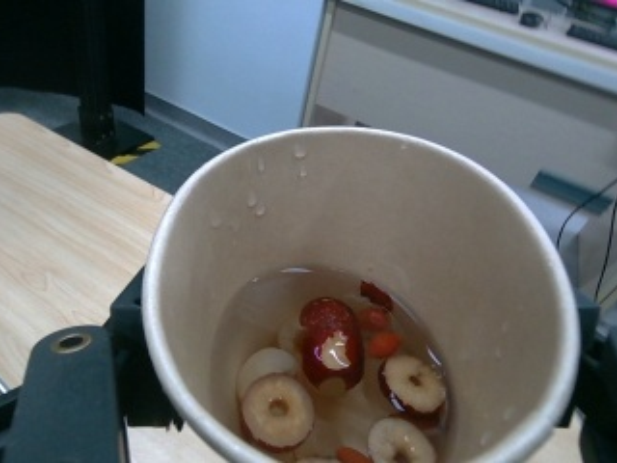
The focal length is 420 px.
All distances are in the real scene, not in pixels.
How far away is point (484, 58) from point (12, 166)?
116.1cm

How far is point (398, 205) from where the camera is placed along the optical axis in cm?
11.2

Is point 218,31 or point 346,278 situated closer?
point 346,278

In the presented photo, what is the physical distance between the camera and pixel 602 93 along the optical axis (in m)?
1.08

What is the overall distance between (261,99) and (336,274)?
1.53 metres

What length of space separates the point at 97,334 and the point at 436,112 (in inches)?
54.33

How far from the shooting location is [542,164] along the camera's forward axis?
1.24 meters

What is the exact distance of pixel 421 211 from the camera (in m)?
0.11

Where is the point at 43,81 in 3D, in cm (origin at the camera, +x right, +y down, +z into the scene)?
(-100.0, -56.4, 154.0)

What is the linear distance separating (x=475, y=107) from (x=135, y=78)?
45.95 inches

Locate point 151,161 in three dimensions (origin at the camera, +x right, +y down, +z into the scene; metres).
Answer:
(-0.603, -0.270, 1.587)

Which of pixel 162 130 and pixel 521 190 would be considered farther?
pixel 162 130

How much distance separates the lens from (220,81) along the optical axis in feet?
5.30

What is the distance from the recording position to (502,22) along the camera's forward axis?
1.17 m

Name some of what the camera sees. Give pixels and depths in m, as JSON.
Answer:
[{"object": "paper cup", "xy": [353, 211], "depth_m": 0.121}]

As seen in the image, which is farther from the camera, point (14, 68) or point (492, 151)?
point (14, 68)

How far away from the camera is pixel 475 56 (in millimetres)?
1186

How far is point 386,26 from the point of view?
1.26 meters
